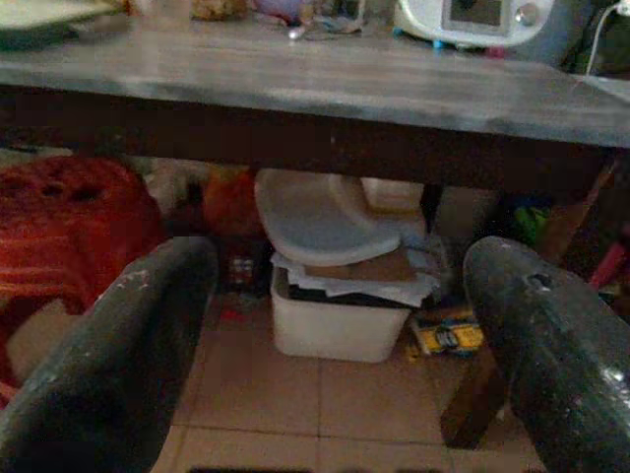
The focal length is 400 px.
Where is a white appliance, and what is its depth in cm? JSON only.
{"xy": [458, 22], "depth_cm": 69.0}
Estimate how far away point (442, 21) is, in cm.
69.1
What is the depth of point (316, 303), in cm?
81.9
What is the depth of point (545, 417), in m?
0.067
